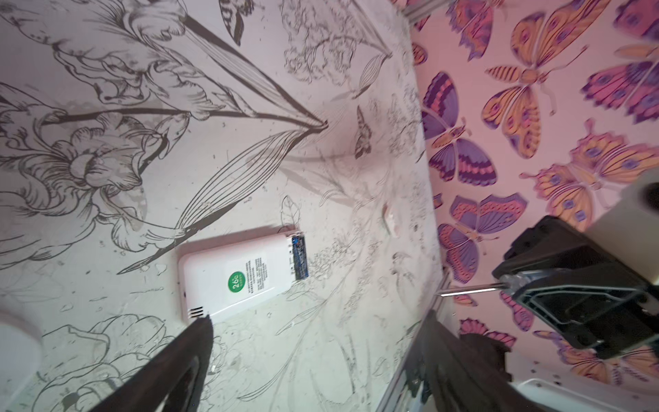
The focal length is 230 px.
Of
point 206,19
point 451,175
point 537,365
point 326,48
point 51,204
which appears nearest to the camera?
point 51,204

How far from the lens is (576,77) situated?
50.7 cm

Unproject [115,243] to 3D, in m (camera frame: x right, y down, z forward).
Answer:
(-0.131, 0.026, 0.151)

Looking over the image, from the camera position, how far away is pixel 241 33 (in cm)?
23.5

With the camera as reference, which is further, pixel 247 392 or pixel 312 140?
pixel 312 140

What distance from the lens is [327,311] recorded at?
0.301 metres

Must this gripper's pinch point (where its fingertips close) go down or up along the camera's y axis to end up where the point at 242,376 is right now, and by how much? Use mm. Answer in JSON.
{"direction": "down", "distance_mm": 97}

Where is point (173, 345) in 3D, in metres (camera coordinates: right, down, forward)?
(-0.048, 0.045, 0.078)

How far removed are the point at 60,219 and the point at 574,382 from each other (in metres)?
0.666

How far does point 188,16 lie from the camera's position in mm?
197

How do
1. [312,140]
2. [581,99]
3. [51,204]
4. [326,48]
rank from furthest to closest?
[581,99] > [326,48] > [312,140] > [51,204]

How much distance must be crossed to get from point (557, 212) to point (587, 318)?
0.531 metres

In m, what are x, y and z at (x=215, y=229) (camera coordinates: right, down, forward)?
(-0.088, 0.023, 0.201)

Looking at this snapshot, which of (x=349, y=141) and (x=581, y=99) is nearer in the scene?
(x=349, y=141)

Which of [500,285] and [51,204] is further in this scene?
[500,285]

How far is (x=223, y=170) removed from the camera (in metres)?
0.210

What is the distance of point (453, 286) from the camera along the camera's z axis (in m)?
0.761

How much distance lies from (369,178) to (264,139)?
0.221m

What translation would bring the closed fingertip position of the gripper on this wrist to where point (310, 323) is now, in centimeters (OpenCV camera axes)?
(-0.6, 8.5, 18.2)

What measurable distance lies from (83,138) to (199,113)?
7.8 cm

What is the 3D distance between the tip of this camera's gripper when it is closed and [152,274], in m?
0.136

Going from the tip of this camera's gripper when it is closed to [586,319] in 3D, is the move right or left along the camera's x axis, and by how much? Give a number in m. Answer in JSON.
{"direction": "right", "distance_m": 0.225}

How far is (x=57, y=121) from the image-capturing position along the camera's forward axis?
0.136m

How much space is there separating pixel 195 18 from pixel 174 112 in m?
0.085

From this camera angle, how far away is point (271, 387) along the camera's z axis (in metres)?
0.230

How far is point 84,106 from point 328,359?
0.330 metres

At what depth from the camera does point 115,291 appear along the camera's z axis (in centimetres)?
14.9
